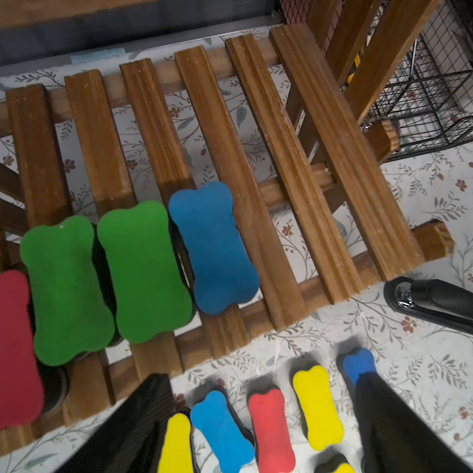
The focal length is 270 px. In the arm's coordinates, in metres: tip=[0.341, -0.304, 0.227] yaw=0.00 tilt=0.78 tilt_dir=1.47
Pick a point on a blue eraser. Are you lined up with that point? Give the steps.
Blue eraser: pixel (226, 276)
Spot straight below the gripper: (248, 362)
Gap right in the picture ≈ -0.014 m
Gap up in the picture ≈ 0.044 m
Picture right, in the arm's axes = (cos(yaw), sin(yaw)) = (cos(0.00), sin(0.00)) = (1.000, 0.000)
Picture up, in the arm's axes = (-sin(yaw), cos(yaw)) = (0.000, 1.000)
Move = gap right × picture right + gap up × picture up = -0.014 × (1.000, 0.000) + 0.044 × (0.000, 1.000) = (-0.014, 0.044) m
Goal = tip + move = (0.341, -0.304) + (-0.014, 0.044) = (0.327, -0.260) m
Distance to move = √((-0.014)² + 0.044²) = 0.046 m
Lined up (within 0.02 m)? 0.046 ≥ 0.02, so no
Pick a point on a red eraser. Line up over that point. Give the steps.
Red eraser: pixel (0, 390)
Spot straight below the gripper: (248, 362)
Gap right in the picture ≈ -0.119 m
Gap up in the picture ≈ -0.007 m
Picture right, in the arm's axes = (cos(yaw), sin(yaw)) = (cos(0.00), sin(0.00)) = (1.000, 0.000)
Picture up, in the arm's axes = (-sin(yaw), cos(yaw)) = (0.000, 1.000)
Move = gap right × picture right + gap up × picture up = -0.119 × (1.000, 0.000) + (-0.007) × (0.000, 1.000) = (-0.119, -0.007) m
Goal = tip + move = (0.341, -0.304) + (-0.119, -0.007) = (0.222, -0.311) m
Distance to move = √((-0.119)² + (-0.007)²) = 0.119 m
Already lined up (within 0.02 m)? 0.119 ≥ 0.02, so no
